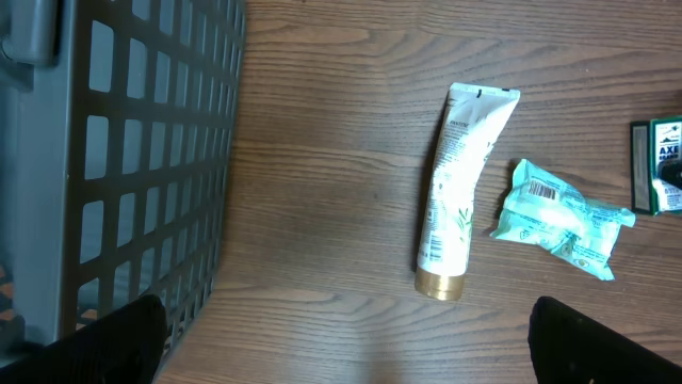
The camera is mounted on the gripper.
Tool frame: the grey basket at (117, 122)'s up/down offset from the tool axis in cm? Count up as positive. 3
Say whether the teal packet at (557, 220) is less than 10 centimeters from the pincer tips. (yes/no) No
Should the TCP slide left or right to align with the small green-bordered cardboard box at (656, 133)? right
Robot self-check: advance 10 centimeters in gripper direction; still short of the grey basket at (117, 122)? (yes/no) No
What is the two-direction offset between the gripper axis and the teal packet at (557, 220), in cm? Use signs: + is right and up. (20, -9)
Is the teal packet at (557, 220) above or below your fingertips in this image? Above
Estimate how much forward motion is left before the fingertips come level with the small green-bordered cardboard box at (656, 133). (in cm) 24
